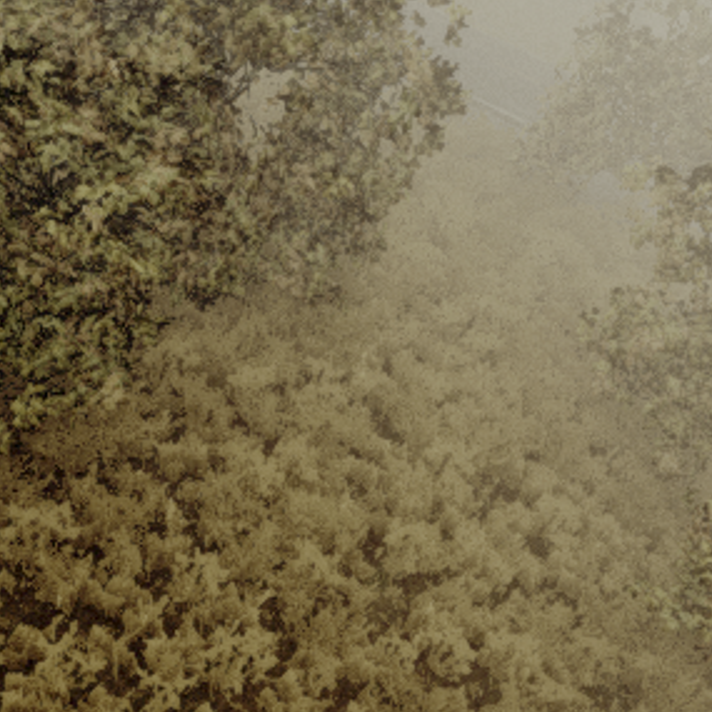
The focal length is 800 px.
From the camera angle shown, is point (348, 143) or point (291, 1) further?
point (348, 143)

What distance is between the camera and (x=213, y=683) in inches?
235

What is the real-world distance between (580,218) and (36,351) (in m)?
12.1

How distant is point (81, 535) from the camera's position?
254 inches

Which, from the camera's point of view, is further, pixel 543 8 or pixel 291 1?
pixel 543 8

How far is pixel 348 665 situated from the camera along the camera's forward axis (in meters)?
6.40

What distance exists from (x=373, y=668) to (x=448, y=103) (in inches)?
239

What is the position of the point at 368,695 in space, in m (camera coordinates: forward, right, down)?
(6.22, 0.09, 2.76)

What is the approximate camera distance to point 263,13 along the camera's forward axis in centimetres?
614

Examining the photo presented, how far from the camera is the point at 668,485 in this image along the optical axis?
34.2ft

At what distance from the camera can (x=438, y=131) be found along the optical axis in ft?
31.5

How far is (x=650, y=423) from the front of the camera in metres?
9.67

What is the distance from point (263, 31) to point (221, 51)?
1.25 meters

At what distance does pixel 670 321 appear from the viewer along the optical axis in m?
9.52

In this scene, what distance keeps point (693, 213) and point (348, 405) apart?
4291 mm

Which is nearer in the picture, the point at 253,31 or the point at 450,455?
the point at 253,31

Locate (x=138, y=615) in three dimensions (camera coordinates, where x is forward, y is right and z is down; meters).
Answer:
(6.11, -1.76, 2.10)

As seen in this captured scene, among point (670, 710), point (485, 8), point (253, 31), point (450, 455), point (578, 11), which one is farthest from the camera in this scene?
point (578, 11)

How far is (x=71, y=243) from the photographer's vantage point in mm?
5057

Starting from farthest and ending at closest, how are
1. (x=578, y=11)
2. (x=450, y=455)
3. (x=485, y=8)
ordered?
(x=578, y=11) → (x=485, y=8) → (x=450, y=455)

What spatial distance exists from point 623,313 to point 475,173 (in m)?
7.46

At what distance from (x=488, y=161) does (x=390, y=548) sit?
1101 centimetres
